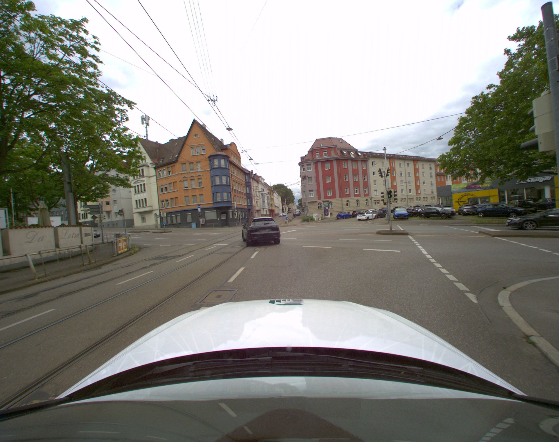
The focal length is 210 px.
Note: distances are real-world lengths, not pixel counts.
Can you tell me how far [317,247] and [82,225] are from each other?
1625 cm

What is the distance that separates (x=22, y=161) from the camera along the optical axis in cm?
1213

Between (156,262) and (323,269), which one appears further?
(156,262)

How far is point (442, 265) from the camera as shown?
20.9 ft

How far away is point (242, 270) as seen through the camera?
650cm

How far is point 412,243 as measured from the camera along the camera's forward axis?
10559 millimetres

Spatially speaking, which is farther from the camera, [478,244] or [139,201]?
[139,201]

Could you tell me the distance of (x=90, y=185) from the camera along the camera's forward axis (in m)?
17.1

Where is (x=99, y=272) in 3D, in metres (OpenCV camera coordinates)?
(-6.92, 1.96, 7.86)

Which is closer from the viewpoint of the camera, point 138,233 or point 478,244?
point 478,244

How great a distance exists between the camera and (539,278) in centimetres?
502

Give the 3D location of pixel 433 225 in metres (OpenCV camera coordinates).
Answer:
(15.29, 0.61, 21.35)

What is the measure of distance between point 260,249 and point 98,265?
7334 mm

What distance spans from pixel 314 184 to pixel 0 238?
162 feet

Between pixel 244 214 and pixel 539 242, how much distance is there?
51095 millimetres

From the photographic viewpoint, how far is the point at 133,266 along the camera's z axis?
850 cm

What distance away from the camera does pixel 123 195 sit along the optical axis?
53755 mm

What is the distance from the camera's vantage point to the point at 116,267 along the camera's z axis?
28.9ft

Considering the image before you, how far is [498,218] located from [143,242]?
38133 mm

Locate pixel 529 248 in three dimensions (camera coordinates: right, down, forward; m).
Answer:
(10.17, 1.16, 8.66)

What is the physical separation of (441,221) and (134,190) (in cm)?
5945

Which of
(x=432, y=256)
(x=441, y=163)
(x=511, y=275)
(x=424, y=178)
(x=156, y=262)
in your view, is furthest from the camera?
(x=424, y=178)

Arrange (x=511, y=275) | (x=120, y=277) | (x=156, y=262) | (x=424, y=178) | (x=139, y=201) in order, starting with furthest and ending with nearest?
1. (x=424, y=178)
2. (x=139, y=201)
3. (x=156, y=262)
4. (x=120, y=277)
5. (x=511, y=275)
